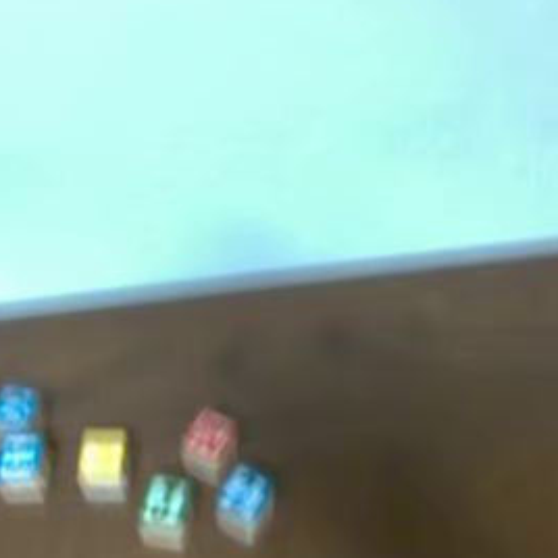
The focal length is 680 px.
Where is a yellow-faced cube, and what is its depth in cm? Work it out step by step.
Position in the image: (105, 438)
Edges: (103, 427), (103, 500)
Span in the image = 500 - 427 = 73 px
True span ~ 5.3 cm
Depth = focal length * true span / span in the image = 680 * 5.3 / 73 = 49.4 cm
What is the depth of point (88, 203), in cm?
54.3
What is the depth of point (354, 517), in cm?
48.0
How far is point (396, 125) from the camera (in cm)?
53.7
